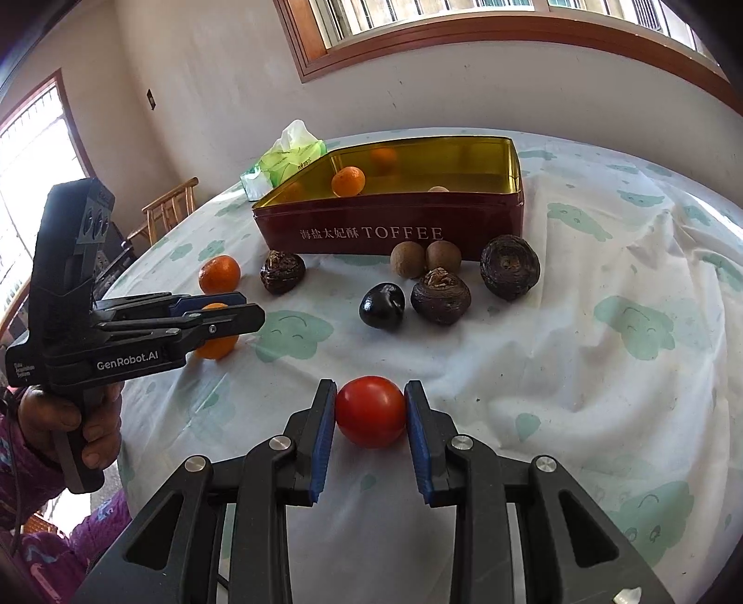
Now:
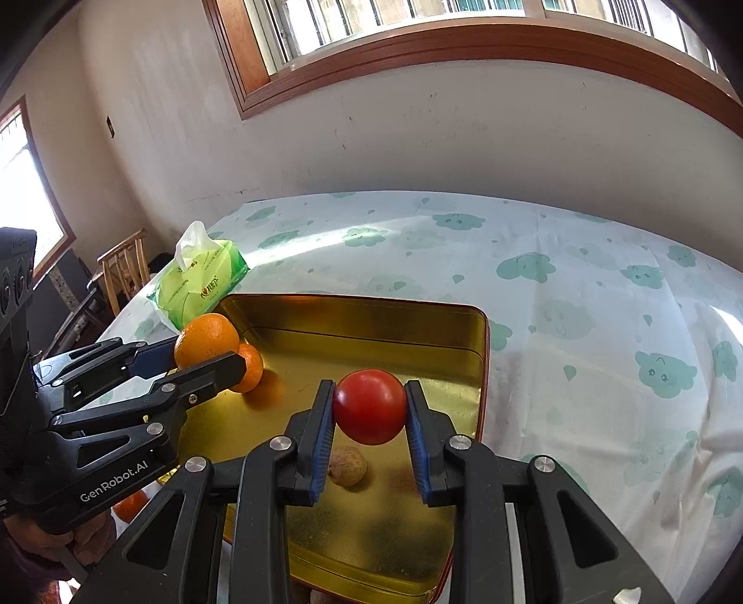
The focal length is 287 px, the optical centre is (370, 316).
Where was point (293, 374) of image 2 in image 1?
[384, 189]
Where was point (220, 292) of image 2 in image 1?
hidden
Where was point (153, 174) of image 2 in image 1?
[198, 140]
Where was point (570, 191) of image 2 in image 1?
[571, 136]
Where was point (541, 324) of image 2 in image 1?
[546, 171]
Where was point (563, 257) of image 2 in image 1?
[560, 155]
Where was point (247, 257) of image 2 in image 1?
hidden
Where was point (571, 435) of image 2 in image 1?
[575, 204]
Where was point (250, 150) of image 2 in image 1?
[307, 109]
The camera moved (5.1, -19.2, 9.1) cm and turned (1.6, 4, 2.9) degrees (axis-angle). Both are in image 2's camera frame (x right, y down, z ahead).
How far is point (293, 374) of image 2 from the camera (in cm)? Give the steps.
Same point in image 1: (384, 189)
Lens distortion: too large to triangulate
Depth: about 23.1 cm
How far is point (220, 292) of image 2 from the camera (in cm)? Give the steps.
Same point in image 1: hidden, so can't triangulate
Depth: about 33.3 cm
